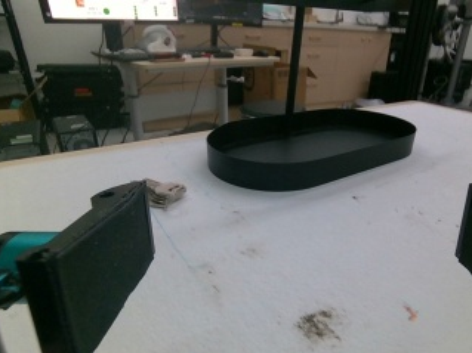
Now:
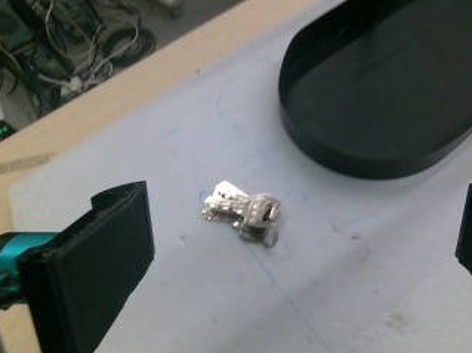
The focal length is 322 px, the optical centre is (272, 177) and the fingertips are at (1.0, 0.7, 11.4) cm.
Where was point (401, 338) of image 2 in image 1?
[249, 260]
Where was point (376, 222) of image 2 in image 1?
[255, 207]
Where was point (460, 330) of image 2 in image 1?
[300, 259]
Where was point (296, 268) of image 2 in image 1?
[182, 221]
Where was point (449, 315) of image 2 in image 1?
[294, 252]
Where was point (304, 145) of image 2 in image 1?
[218, 171]
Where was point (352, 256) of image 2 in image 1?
[229, 219]
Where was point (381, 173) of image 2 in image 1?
[269, 184]
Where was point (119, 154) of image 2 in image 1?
[81, 167]
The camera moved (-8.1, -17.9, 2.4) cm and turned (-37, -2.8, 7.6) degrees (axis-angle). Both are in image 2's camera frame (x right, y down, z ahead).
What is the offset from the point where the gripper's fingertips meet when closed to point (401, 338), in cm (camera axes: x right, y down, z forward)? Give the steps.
In image 1: (249, 260)
Lens distortion: small
With the camera's turn undone = (249, 260) rotated by (37, 2.8, -7.6) degrees = (262, 45)
Disparity in y = 45 − 338 = -293 px
Pixels from centre = 45 − 177 = -132 px
Depth = (focal length × move down − pixels from centre × move ahead) / disparity = (322 × (-17.9) − (-132) × 2.4) / (-293) = (-5763.8 − (-316.8)) / (-293) = -5447 / (-293) = 18.6 cm
Right of the camera = (x − centre x) × depth / focal length = (401 − 272) × 18.6 / 322 = 7.5 cm
Down from the camera = (y − centre y) × depth / focal length = (338 − 177) × 18.6 / 322 = 9.3 cm
Offset = (right, down, depth) − fingertips = (7.5, 9.3, 18.6) − (1.0, 0.7, 11.4) = (6.5, 8.6, 7.2) cm
Between the fingers? no
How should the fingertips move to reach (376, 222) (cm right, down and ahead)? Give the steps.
In image 1: (255, 207)
Lens distortion: small
With the camera's turn undone = (255, 207) rotated by (37, 2.8, -7.6) degrees = (259, -19)
Disparity in y = -19 − 222 = -241 px
Pixels from centre = -19 − 177 = -196 px
Depth = (focal length × move down − pixels from centre × move ahead) / disparity = (322 × (-17.9) − (-196) × 2.4) / (-241) = (-5763.8 − (-470.4)) / (-241) = -5293.4 / (-241) = 22.0 cm
Right of the camera = (x − centre x) × depth / focal length = (376 − 272) × 22.0 / 322 = 7.1 cm
Down from the camera = (y − centre y) × depth / focal length = (222 − 177) × 22.0 / 322 = 3.1 cm
Offset = (right, down, depth) − fingertips = (7.1, 3.1, 22.0) − (1.0, 0.7, 11.4) = (6.1, 2.4, 10.6) cm
Between the fingers? no
